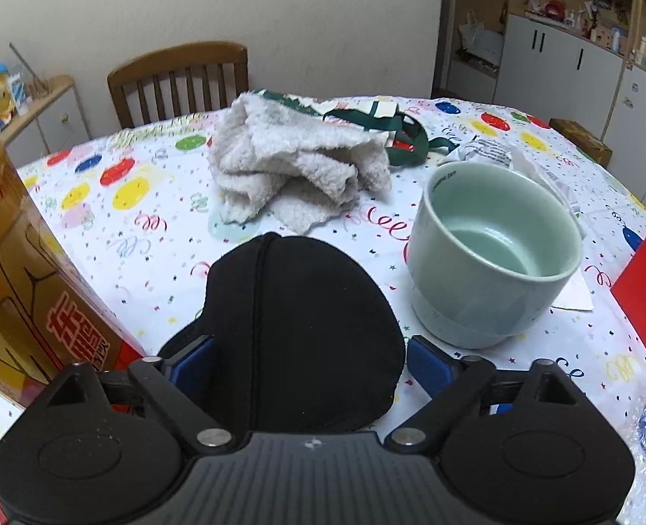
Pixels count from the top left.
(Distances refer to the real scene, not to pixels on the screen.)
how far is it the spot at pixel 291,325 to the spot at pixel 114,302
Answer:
Approximately 135mm.
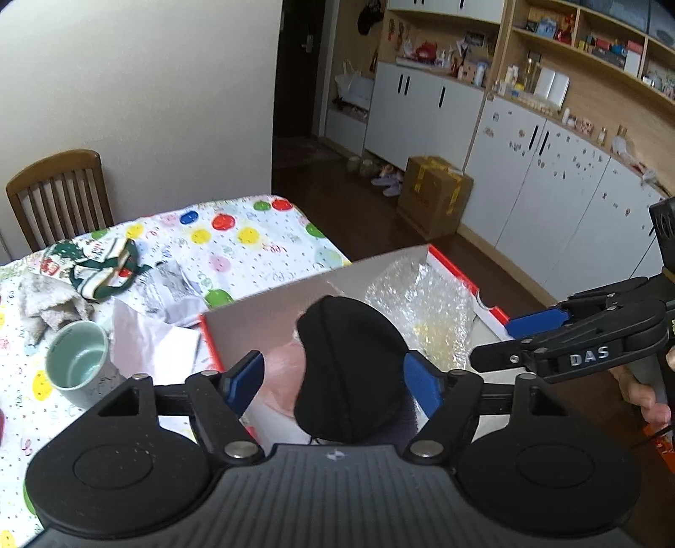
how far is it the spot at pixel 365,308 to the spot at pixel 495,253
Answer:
Approximately 1889mm.
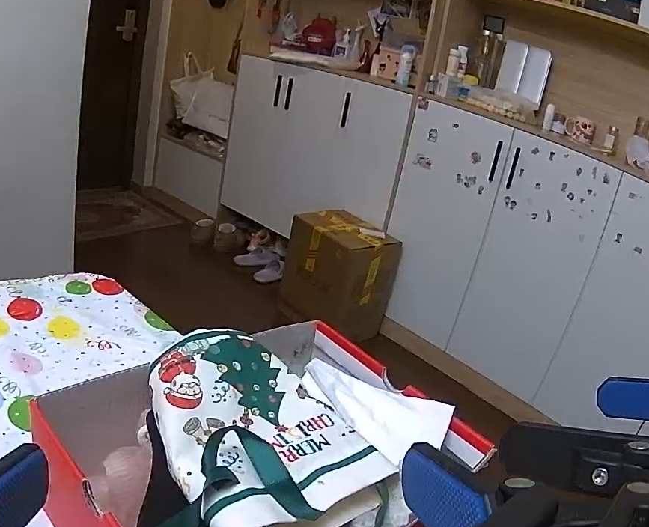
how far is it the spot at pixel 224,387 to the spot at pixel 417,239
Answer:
Approximately 1861mm.
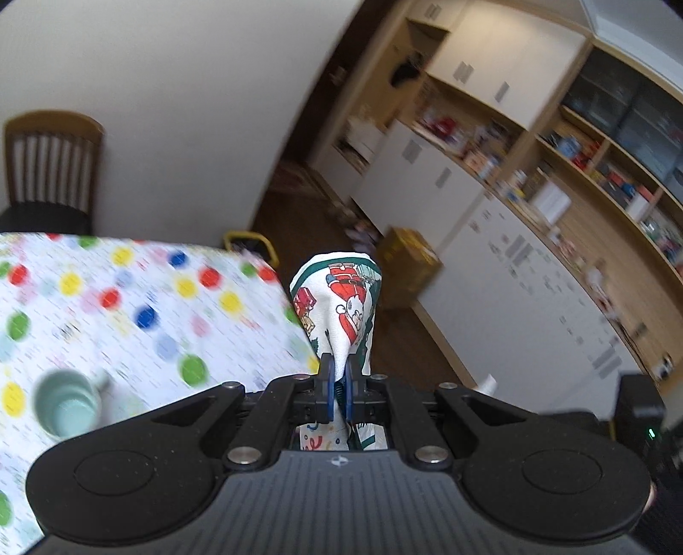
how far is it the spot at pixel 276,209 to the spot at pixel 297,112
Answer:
Approximately 1251mm.
